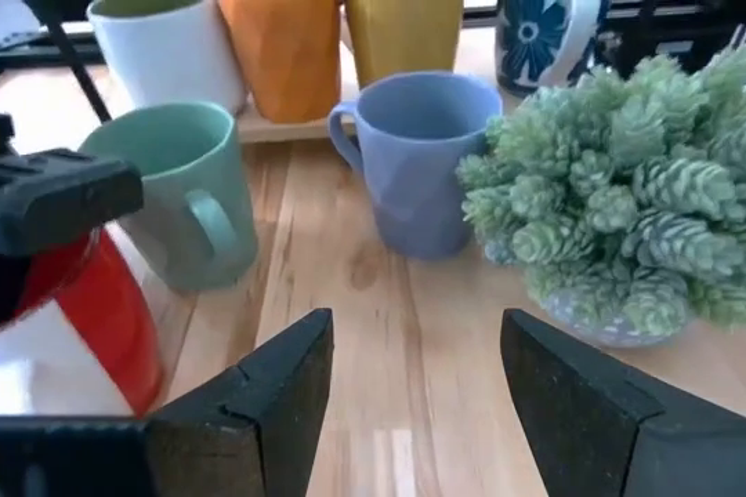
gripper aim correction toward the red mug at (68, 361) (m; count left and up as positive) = 0.13, -0.04
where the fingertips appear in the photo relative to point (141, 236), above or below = below
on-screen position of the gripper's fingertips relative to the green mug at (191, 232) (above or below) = below
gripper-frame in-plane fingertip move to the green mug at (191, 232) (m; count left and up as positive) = 0.12, -0.02
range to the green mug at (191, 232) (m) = 0.26
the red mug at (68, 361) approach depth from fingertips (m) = 0.05
